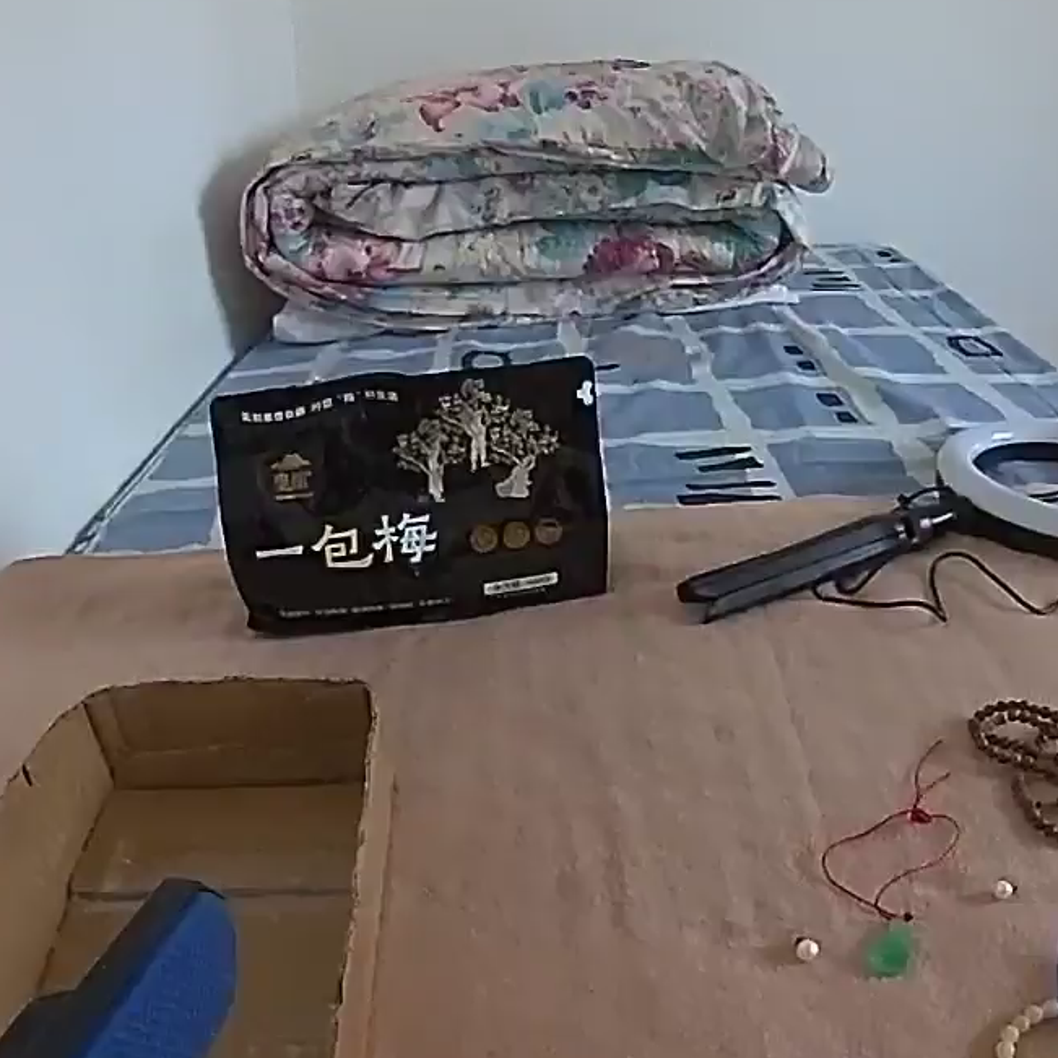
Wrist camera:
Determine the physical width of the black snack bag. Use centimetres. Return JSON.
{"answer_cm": 15.1}
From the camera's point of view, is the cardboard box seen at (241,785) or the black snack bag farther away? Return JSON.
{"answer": "black snack bag"}
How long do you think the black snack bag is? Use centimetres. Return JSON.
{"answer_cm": 23.2}
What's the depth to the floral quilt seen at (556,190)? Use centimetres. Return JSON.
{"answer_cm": 116.5}
